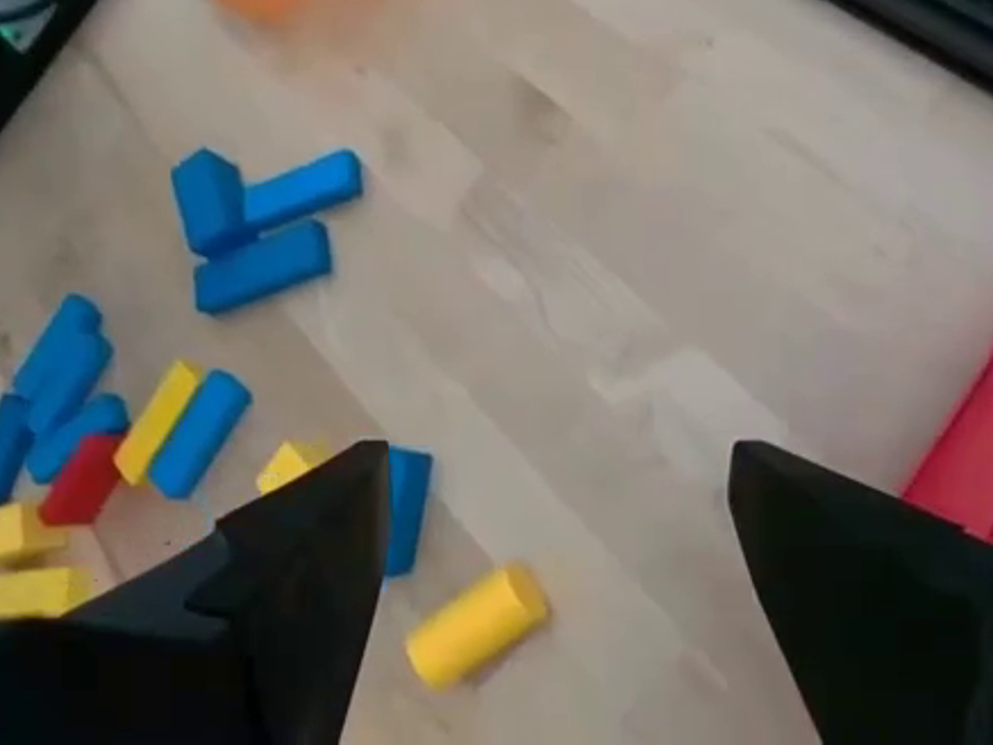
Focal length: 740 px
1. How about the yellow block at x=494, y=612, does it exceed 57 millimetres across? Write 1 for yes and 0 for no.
0
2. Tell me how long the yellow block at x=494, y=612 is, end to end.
66 millimetres
